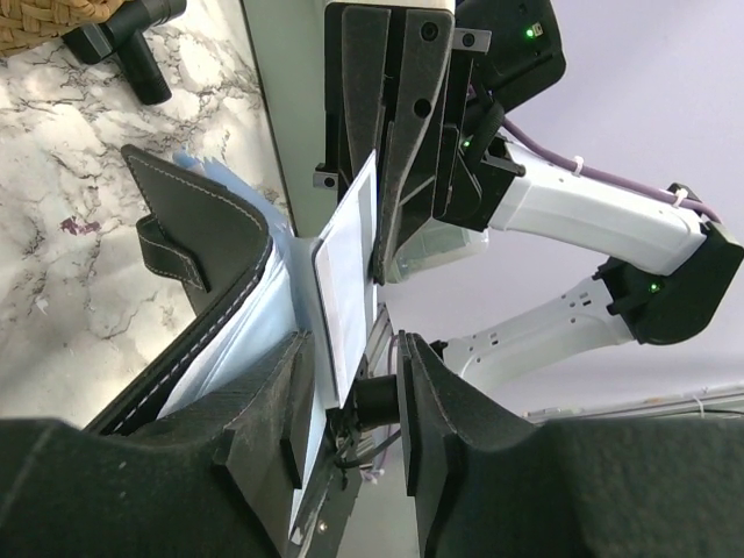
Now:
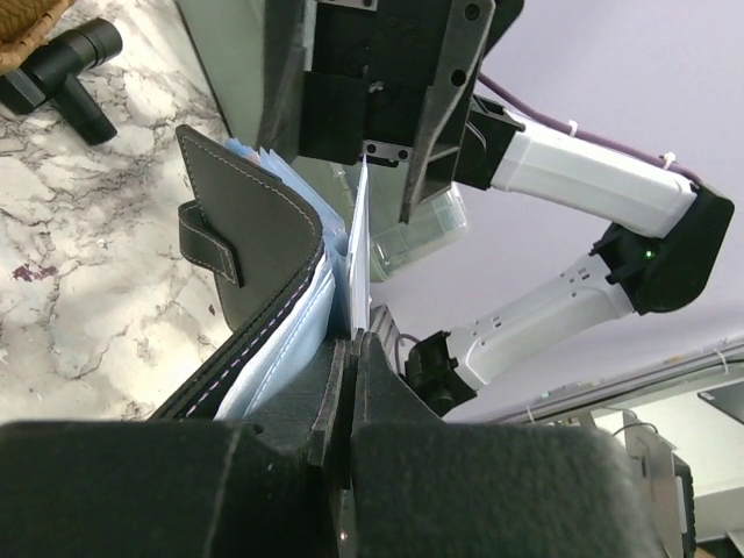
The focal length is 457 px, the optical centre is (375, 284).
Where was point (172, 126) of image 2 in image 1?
[216, 96]
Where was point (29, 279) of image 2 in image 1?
[74, 232]
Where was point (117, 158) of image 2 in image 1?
[165, 121]
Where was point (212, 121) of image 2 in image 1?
[252, 96]
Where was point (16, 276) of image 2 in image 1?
[63, 227]
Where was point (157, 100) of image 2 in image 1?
[206, 67]
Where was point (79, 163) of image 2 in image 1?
[131, 120]
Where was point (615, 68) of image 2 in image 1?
[648, 109]
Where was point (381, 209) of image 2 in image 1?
hidden
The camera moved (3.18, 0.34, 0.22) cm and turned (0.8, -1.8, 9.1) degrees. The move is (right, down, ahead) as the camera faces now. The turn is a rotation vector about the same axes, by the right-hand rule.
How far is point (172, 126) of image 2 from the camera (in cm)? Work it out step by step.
Same point in image 1: (216, 96)
Lens distortion: small
With the camera's turn undone = (216, 96) rotated by (-0.8, 1.8, -9.1) degrees = (206, 131)
Shift in x = 206 - 172 = 34 px
Pixels from centre = 206 - 375 = -169 px
Depth = (focal length × move right - pixels from centre × move ahead) / shift = (457 × 3.18 - (-169) × 0.22) / 34 = (1453.26 - (-37.18)) / 34 = 1490.44 / 34 = 43.8 cm
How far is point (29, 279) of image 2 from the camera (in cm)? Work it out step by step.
Same point in image 1: (74, 232)
Lens distortion: small
With the camera's turn undone = (74, 232) rotated by (-0.8, 1.8, -9.1) degrees = (91, 286)
Shift in x = 91 - 29 = 62 px
Pixels from centre = 91 - 375 = -284 px
Depth = (focal length × move right - pixels from centre × move ahead) / shift = (457 × 3.18 - (-284) × 0.22) / 62 = (1453.26 - (-62.48)) / 62 = 1515.74 / 62 = 24.4 cm
